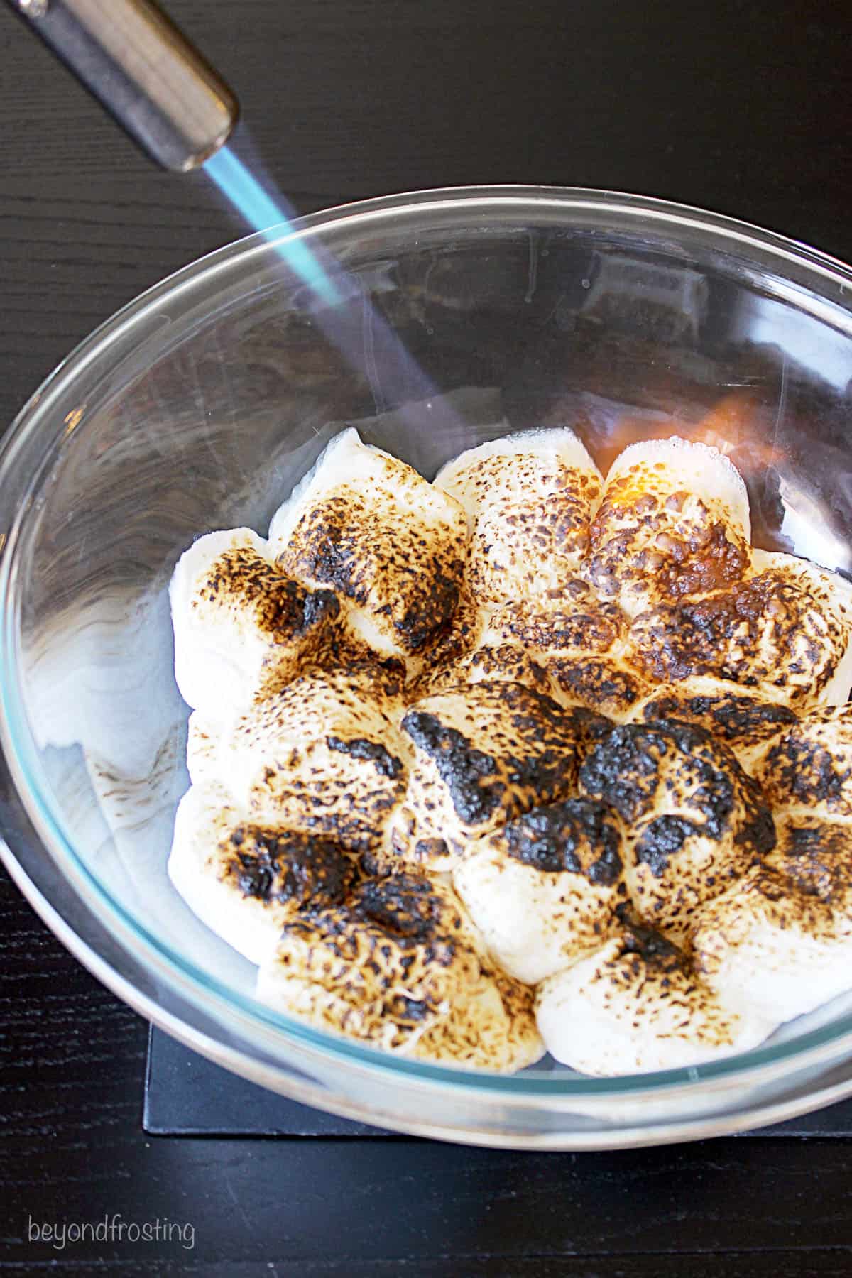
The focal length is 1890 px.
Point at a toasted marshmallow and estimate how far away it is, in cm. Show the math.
Location: (404, 978)
Opposite edges: (281, 934), (537, 1031)
Size in pixels = √((537 - 281)² + (1031 - 934)²) = 274 px
True size ≈ 4.8 cm
Distance from the camera = focal length × true size / size in pixels = 1890 × 4.8 / 274 = 33.1 cm
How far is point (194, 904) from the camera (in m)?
0.355
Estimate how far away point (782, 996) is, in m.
0.338
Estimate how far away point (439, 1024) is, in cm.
32.6
